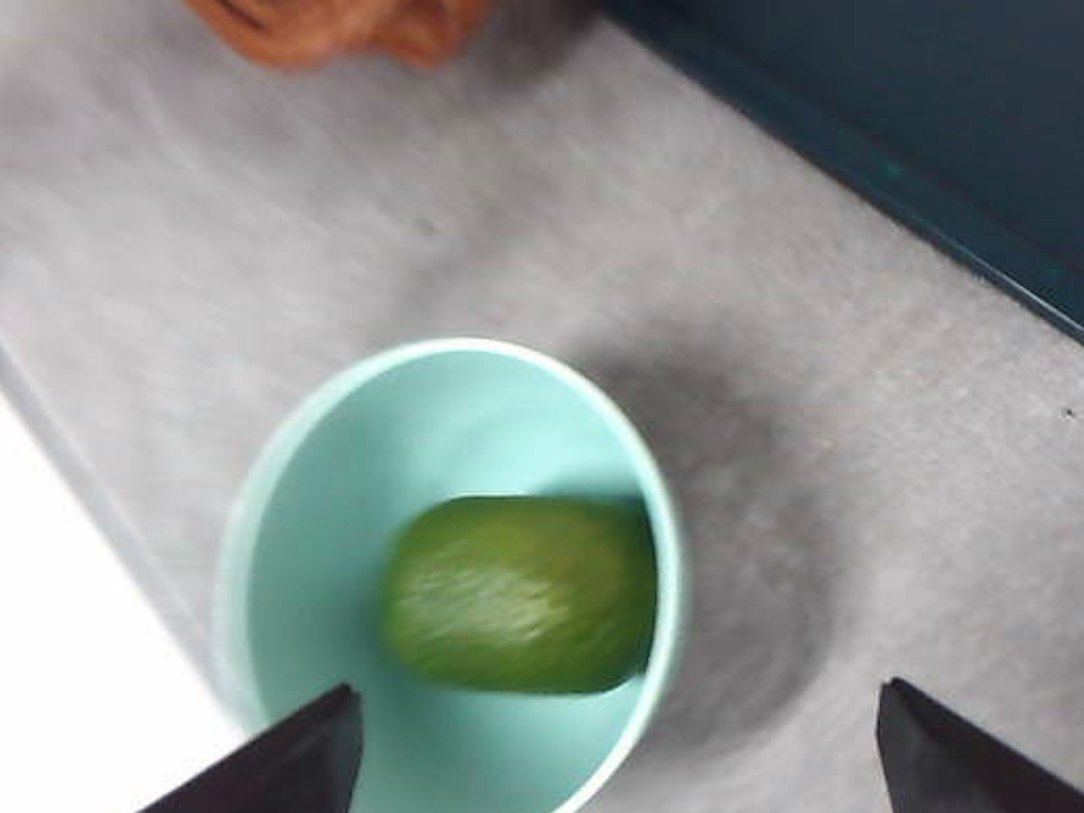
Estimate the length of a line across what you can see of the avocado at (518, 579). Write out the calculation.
Actual size: about 4.7 cm
Endpoints: (518, 496), (518, 691)
Size in pixels = 691 - 496 = 195 px
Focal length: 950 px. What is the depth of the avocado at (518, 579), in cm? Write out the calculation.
Distance = focal length * actual size / size in pixels = 950 * 4.7 / 195 = 22.9 cm
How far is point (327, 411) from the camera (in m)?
0.237
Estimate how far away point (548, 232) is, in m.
0.289
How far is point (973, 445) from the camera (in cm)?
23.3
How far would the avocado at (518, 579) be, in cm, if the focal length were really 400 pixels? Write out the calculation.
Distance = focal length * actual size / size in pixels = 400 * 4.7 / 195 = 9.6 cm
